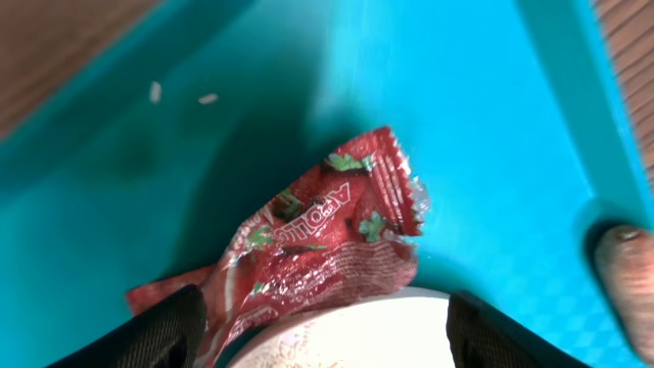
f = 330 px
1. Left/right offset of the red foil wrapper at [319, 255] with respect to the end effector, in meters?
left: 0.002
2. Along the gripper's pointing direction, how far is the fingertip plane from the red foil wrapper at [319, 255], in meters? Leave out the unit.
0.022
